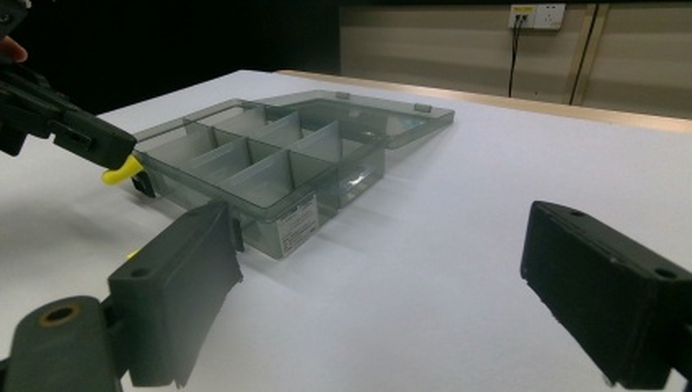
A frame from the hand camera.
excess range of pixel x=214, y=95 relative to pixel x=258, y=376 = 15.4 inches
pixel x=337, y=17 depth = 55.2 inches
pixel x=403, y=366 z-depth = 6.2 inches
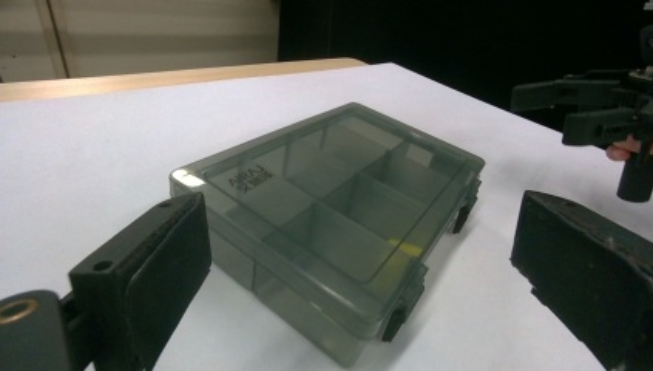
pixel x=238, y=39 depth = 65.0 inches
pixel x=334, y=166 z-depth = 9.1 inches
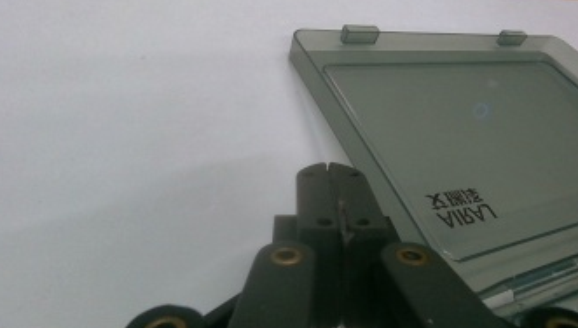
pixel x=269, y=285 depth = 2.5 inches
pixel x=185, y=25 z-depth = 7.0 inches
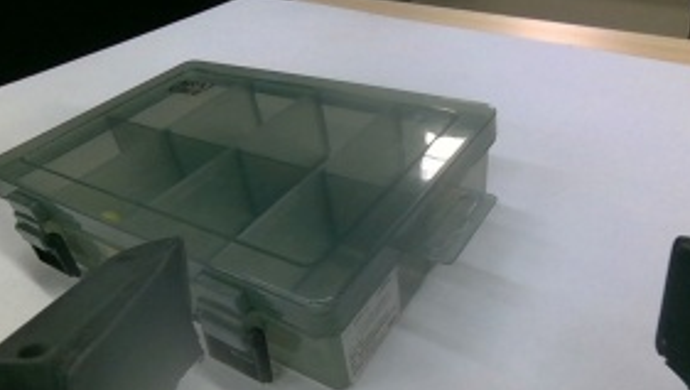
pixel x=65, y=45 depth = 32.0 inches
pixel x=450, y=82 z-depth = 14.4 inches
